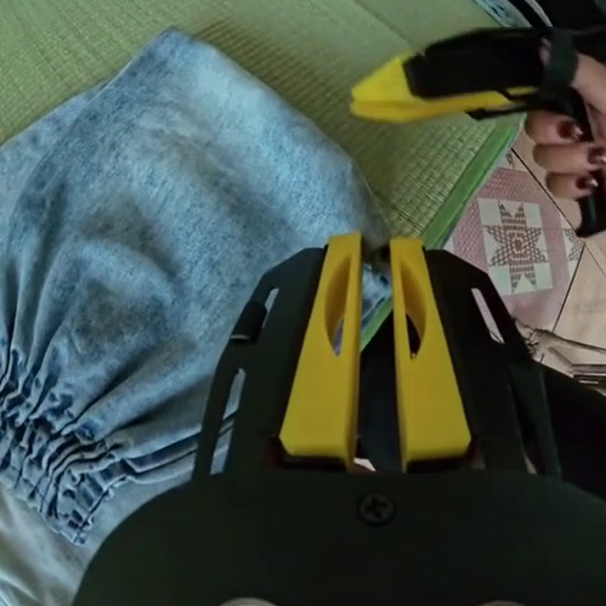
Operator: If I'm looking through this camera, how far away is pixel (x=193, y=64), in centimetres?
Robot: approximately 20.7 cm
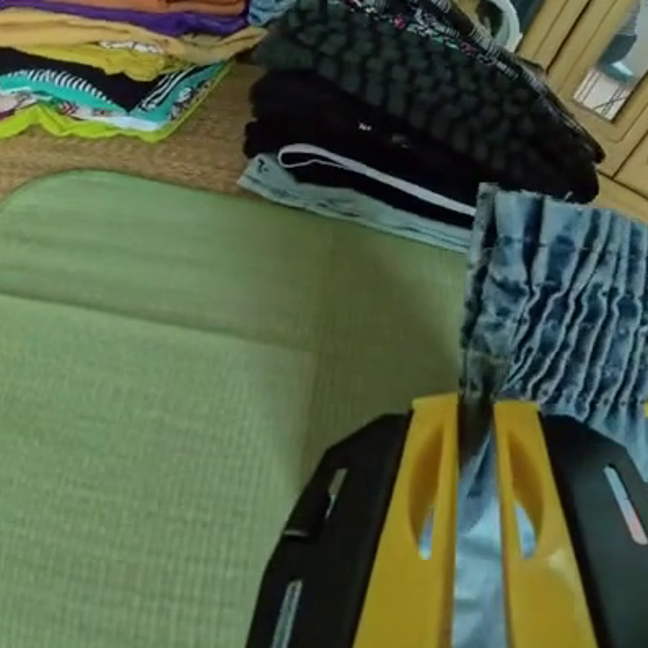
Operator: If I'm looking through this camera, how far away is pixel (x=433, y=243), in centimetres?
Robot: approximately 58.1 cm
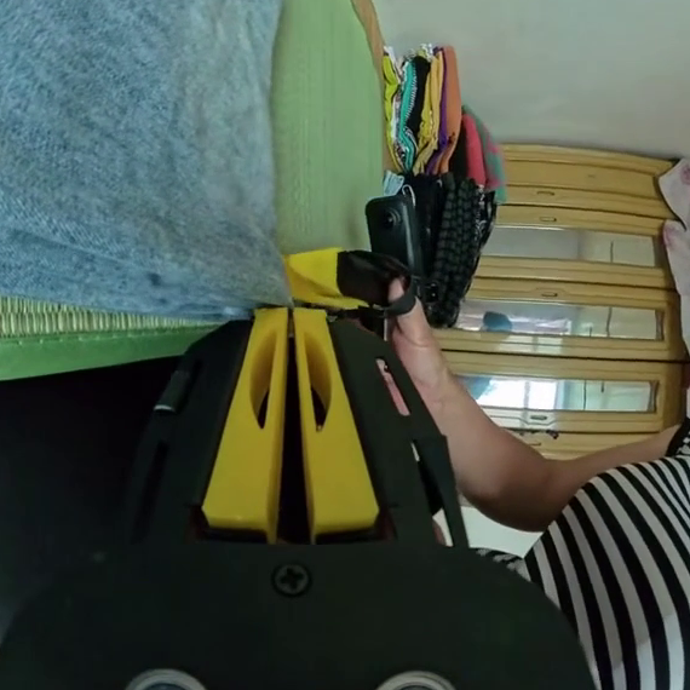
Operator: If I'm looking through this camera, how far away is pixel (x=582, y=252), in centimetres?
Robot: approximately 153.4 cm
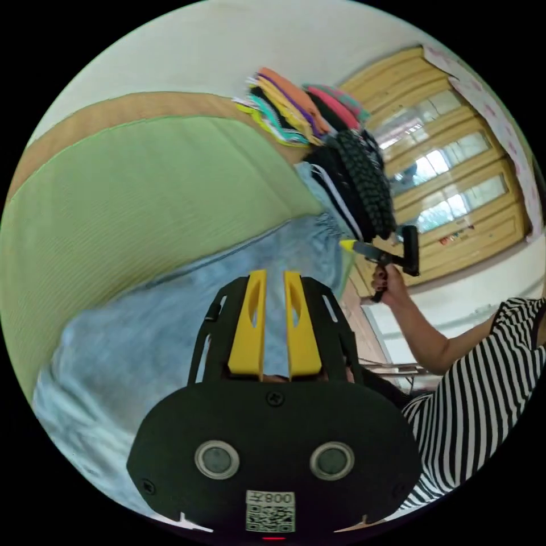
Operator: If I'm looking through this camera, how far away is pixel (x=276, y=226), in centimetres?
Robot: approximately 36.2 cm
